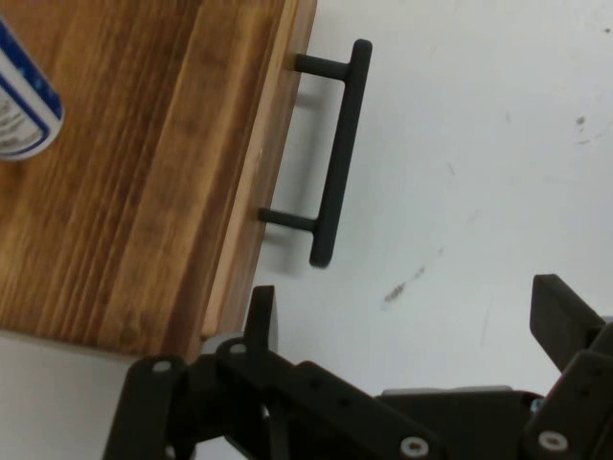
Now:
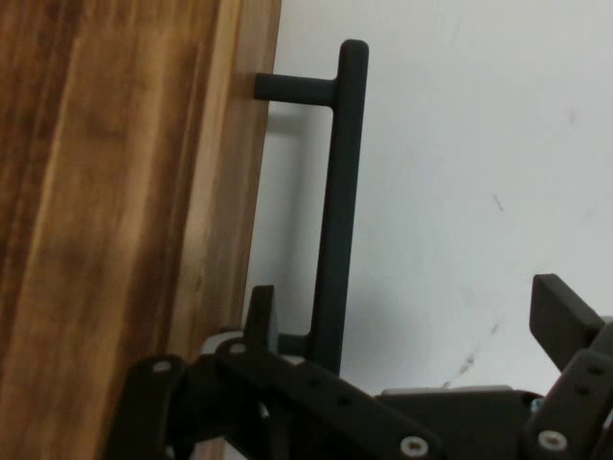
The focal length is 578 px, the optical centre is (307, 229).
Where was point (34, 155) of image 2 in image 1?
[170, 69]
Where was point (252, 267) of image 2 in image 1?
[275, 195]
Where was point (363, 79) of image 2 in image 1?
[367, 65]
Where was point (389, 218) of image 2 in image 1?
[374, 169]
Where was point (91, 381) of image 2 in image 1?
[197, 195]
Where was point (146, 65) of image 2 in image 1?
[241, 26]
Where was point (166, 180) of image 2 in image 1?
[248, 91]
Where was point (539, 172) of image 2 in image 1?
[480, 150]
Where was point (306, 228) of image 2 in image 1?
[316, 170]
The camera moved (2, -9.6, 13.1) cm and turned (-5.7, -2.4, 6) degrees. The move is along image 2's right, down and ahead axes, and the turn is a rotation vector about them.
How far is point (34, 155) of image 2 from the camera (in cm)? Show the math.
Match in image 1: (170, 69)
Lens distortion: small
Corrected for the turn = (170, 69) rotated by (5.7, 2.4, -6) degrees = (172, 22)
Parallax in x = 172 − 34 = 138 px
Pixels from centre = 172 − 307 = -135 px
Depth = (focal length × move right − pixels from centre × move ahead) ÷ parallax = (578 × 2 − (-135) × 13.1) ÷ 138 = (1156 − (-1768.5)) ÷ 138 = 2924.5 ÷ 138 = 21.2 cm
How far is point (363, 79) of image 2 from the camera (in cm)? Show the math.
Match in image 1: (367, 65)
Lens distortion: small
Corrected for the turn = (367, 65) rotated by (5.7, 2.4, -6) degrees = (373, -7)
Parallax in y = -7 − 79 = -86 px
Pixels from centre = -7 − 229 = -236 px
Depth = (focal length × move down − pixels from centre × move ahead) ÷ parallax = (578 × (-9.6) − (-236) × 13.1) ÷ (-86) = (-5548.8 − (-3091.6)) ÷ (-86) = -2457.2 ÷ (-86) = 28.6 cm
